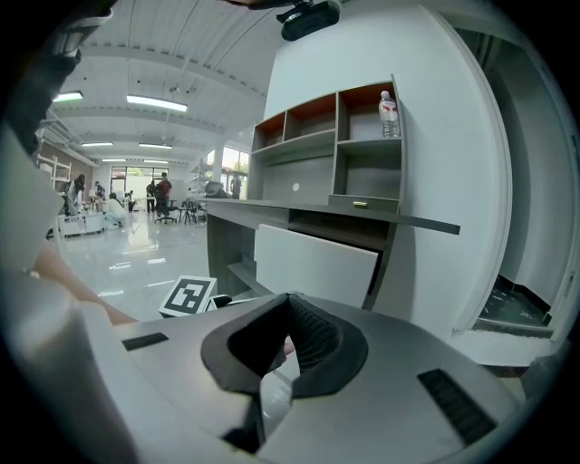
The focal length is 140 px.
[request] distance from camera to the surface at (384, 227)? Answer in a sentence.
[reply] From where the picture was taken, the surface at (384, 227) is about 0.19 meters away.
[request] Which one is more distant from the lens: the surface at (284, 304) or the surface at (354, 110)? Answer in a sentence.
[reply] Depth comparison of the surface at (284, 304) and the surface at (354, 110): the farther is the surface at (354, 110).
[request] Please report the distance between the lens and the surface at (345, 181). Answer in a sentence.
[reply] In camera coordinates, the surface at (345, 181) has a depth of 0.55 meters.
